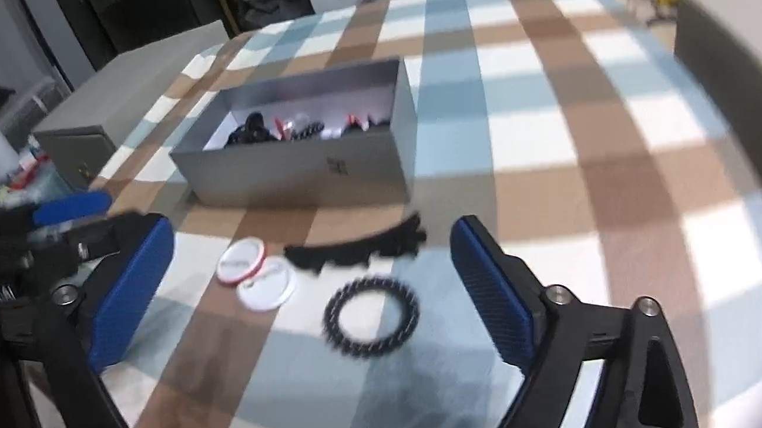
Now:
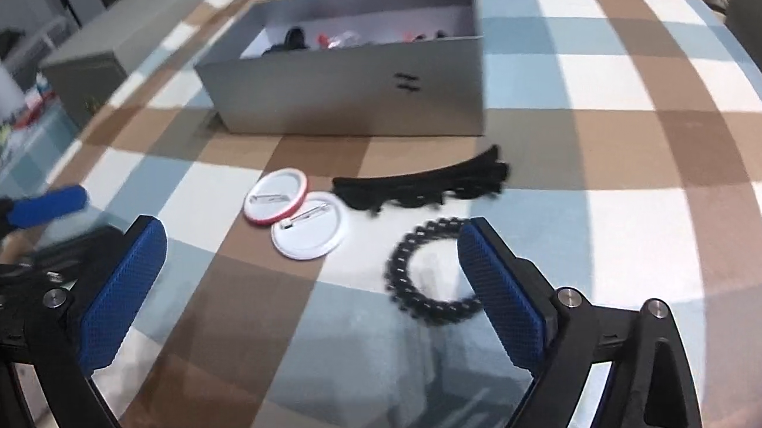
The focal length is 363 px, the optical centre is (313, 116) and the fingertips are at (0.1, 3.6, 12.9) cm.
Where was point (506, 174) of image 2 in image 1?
[424, 236]
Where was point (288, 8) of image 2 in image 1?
[250, 93]
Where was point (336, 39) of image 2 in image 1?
[290, 121]
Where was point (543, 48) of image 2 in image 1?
[476, 110]
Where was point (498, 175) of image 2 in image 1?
[418, 238]
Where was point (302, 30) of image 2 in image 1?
[261, 115]
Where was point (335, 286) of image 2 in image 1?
[285, 332]
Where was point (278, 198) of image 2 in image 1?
[241, 263]
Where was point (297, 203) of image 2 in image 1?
[256, 266]
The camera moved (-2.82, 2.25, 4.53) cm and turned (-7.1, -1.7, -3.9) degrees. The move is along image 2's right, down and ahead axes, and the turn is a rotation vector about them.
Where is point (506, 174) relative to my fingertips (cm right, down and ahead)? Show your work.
Same point in image 1: (424, 236)
Lens distortion: too large to triangulate
Depth ≈ 16.0 cm
Right of the camera ≈ 9.5 cm
Down from the camera ≈ 2.9 cm
From the fingertips = (right, down, depth) - fingertips = (9.5, 2.9, 16.0) - (0.1, 3.6, 12.9) = (9.4, -0.7, 3.1) cm
Between the fingers? no
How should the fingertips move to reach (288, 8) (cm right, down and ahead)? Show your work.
Same point in image 1: (250, 93)
Lens distortion: too large to triangulate
Depth ≈ 28.9 cm
Right of the camera ≈ -2.1 cm
Down from the camera ≈ -8.9 cm
From the fingertips = (right, down, depth) - fingertips = (-2.1, -8.9, 28.9) - (0.1, 3.6, 12.9) = (-2.2, -12.5, 16.0) cm
Between the fingers? no
